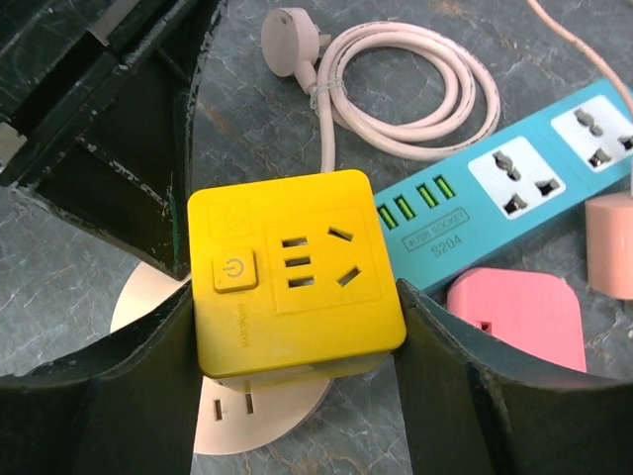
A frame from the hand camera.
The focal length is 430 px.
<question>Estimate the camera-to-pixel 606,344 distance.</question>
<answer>about 8 in</answer>
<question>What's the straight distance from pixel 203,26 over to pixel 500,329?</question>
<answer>about 7 in</answer>
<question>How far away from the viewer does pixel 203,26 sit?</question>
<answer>about 6 in</answer>
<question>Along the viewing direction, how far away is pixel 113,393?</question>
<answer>about 3 in</answer>
